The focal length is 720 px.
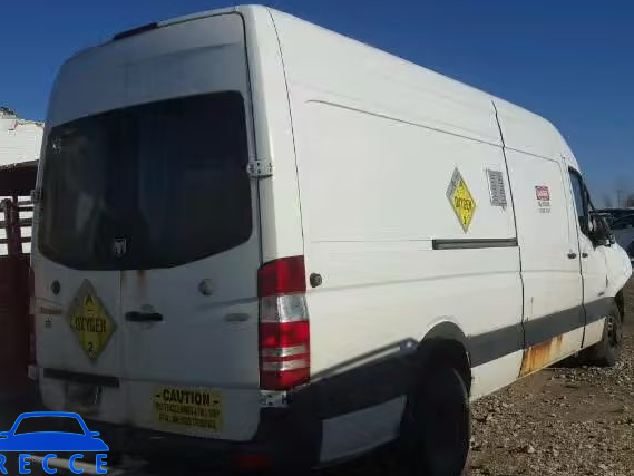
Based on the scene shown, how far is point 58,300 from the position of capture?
4.20 metres

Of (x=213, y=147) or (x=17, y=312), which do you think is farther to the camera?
(x=17, y=312)

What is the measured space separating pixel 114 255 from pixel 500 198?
3030mm

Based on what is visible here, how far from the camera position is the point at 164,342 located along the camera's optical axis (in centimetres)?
366

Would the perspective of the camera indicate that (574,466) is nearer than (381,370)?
No

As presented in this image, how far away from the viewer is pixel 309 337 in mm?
3426

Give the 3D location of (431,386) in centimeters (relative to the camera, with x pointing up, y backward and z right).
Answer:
(-91, -440, 71)

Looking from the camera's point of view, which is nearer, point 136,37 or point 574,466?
point 136,37

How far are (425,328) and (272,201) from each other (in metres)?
1.47

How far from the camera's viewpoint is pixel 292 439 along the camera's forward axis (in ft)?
11.0

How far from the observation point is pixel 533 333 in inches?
230

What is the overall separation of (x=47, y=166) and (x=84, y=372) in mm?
1315

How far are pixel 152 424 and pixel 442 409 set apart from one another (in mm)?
1824

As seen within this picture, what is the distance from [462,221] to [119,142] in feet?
7.61

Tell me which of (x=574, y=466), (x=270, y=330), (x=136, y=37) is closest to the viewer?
(x=270, y=330)

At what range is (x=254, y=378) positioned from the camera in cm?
337

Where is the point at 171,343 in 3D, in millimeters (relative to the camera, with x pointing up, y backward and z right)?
(-535, -3632, -737)

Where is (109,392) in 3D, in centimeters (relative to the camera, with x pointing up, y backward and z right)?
(-84, -390, -112)

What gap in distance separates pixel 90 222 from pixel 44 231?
1.66 ft

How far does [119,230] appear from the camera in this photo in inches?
154

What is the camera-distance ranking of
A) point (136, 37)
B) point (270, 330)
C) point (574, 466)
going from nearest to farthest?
point (270, 330) < point (136, 37) < point (574, 466)

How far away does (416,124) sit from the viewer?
14.9 feet

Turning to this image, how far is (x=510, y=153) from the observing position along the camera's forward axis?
5890mm
